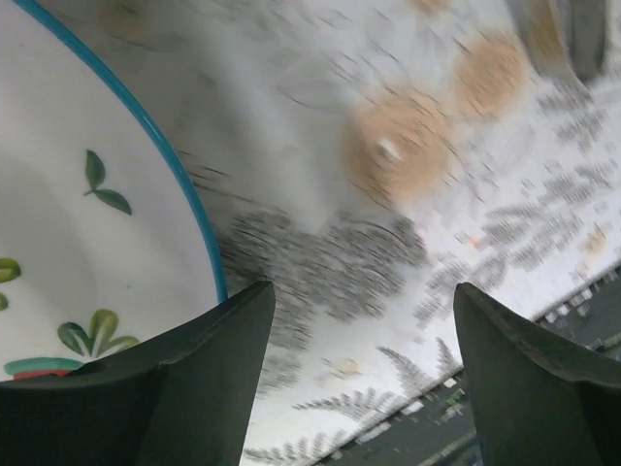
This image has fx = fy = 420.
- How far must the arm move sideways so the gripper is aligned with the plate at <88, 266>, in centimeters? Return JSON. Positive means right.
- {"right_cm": -8.6}
